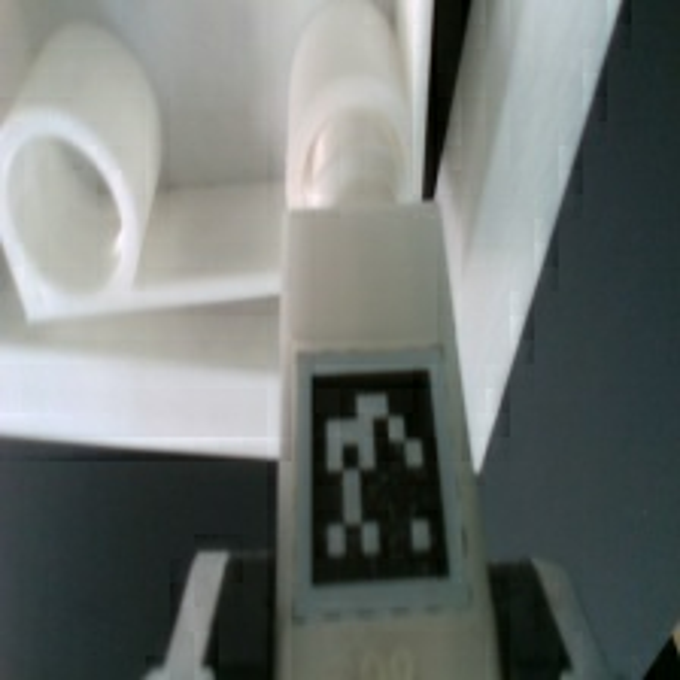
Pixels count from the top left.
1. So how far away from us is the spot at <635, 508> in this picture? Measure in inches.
Close to 8.8 inches.
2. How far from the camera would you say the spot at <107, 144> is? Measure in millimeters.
Roughly 109 millimeters from the viewpoint.
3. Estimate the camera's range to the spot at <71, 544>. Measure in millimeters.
Roughly 208 millimeters from the viewpoint.
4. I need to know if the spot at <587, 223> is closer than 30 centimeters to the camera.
Yes
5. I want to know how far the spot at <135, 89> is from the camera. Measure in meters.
Somewhere near 0.123 meters.
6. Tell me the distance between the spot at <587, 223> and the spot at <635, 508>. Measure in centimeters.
I get 10.7 centimeters.
